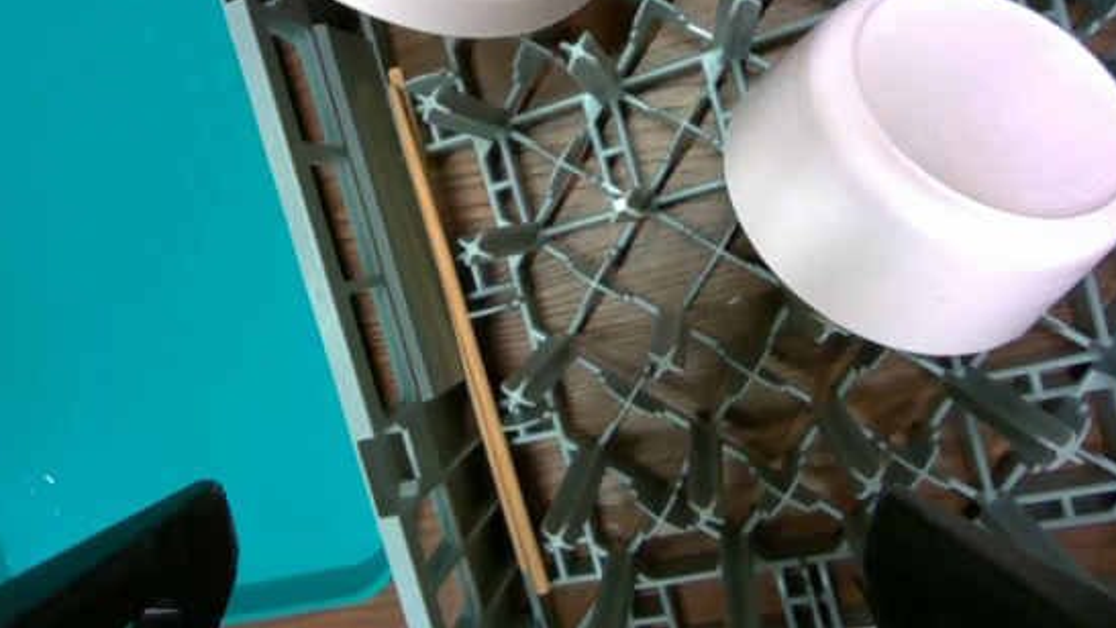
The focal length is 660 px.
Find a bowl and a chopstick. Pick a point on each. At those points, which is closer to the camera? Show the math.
Bowl: pixel (941, 170), depth ≈ 16.7 cm
Chopstick: pixel (468, 329), depth ≈ 29.7 cm
Depths: 16.7 < 29.7
Closer: bowl
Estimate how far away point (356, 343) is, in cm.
23.7
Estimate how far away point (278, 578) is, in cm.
36.8
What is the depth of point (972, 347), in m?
0.194
